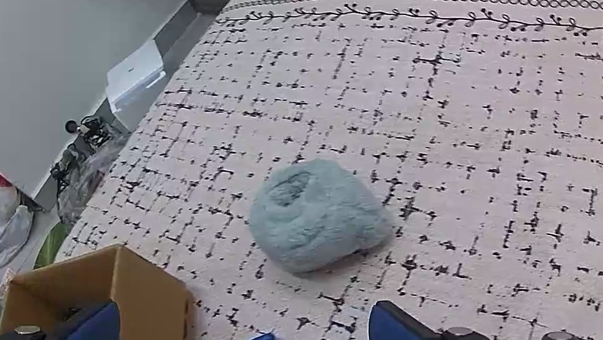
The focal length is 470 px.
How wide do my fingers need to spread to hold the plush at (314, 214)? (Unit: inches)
3.3 inches
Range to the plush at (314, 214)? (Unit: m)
0.299 meters
